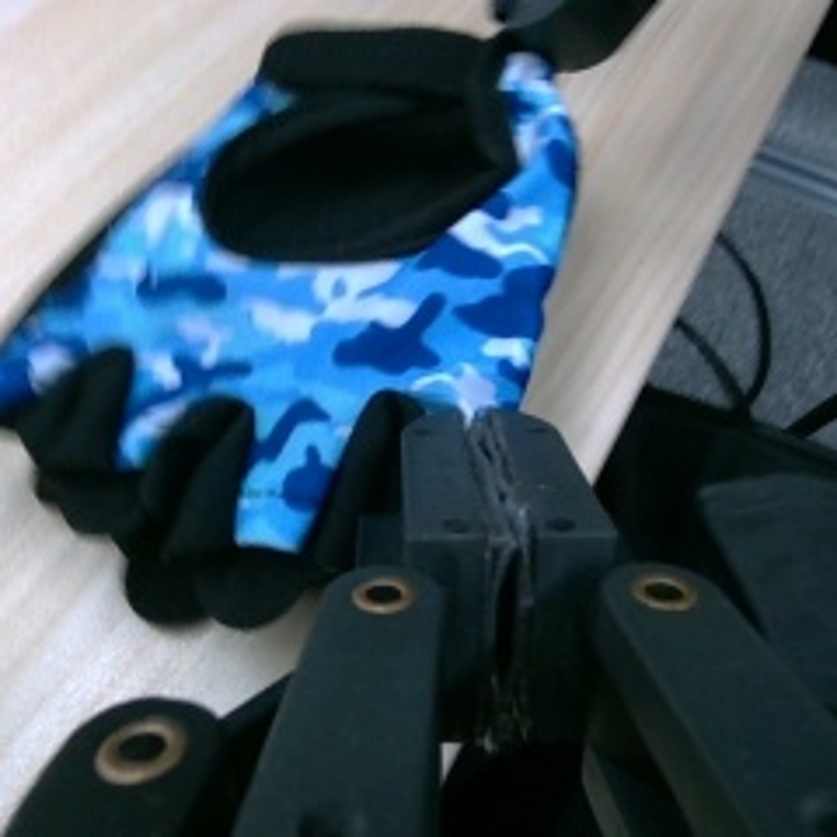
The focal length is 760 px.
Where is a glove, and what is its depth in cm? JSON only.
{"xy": [319, 270], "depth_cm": 12.1}
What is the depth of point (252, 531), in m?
0.104
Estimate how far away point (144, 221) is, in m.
0.132
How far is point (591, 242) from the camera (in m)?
0.174
